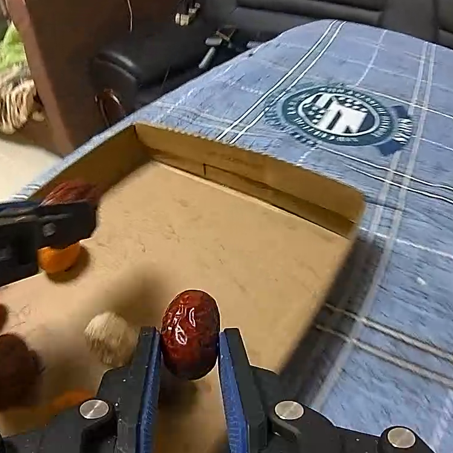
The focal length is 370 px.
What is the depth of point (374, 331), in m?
0.189
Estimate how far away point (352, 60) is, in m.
0.424
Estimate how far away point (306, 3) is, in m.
1.112
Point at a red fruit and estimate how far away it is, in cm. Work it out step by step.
Position in the image: (192, 319)
Edges: (161, 335), (218, 335)
Apparent span = 218 - 161 = 57 px
Physical span: about 1.8 cm
Depth = focal length * physical span / apparent span = 370 * 1.8 / 57 = 11.7 cm
